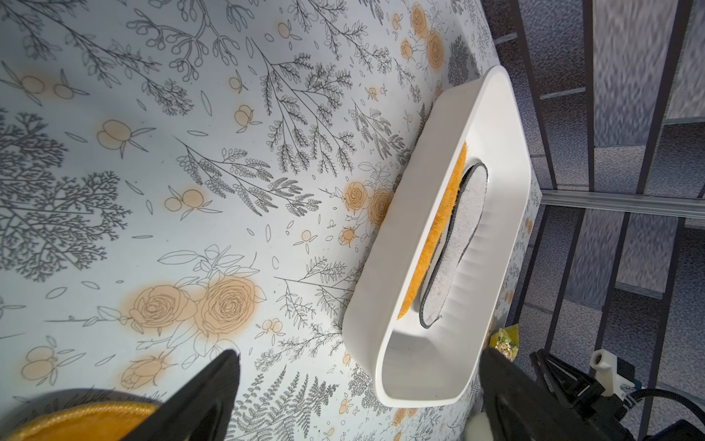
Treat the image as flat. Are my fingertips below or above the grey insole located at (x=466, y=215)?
below
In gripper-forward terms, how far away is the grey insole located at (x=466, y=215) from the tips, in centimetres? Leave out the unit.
27.6
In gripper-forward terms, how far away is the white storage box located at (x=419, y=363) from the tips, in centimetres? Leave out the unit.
16.0
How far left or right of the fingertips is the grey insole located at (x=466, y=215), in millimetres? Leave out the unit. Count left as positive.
-168
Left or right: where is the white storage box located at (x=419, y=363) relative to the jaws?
right
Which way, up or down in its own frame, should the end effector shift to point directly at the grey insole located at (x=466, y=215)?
down
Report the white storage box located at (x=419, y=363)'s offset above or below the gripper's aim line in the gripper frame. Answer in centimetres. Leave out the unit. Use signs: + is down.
23.4
